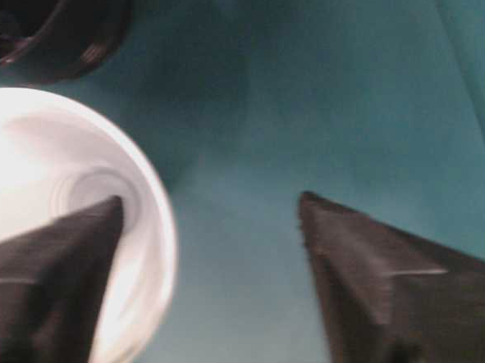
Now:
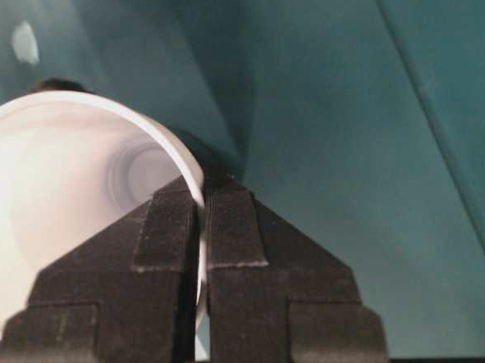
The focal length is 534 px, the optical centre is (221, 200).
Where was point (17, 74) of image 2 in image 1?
out of view
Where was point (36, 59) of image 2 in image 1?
out of view
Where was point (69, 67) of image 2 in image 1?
out of view
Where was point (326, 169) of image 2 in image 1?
out of view
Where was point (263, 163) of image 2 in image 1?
out of view
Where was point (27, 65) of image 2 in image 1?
out of view
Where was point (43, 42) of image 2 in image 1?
out of view
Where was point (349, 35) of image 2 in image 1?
out of view
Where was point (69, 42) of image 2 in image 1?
out of view
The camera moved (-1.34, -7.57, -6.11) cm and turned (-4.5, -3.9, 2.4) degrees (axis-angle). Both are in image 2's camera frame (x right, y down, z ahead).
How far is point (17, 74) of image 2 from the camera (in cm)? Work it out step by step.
Same point in image 1: out of view, so can't triangulate
Depth ≈ 23.6 cm
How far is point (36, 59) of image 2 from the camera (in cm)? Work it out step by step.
Same point in image 1: out of view, so can't triangulate
Depth ≈ 23.3 cm
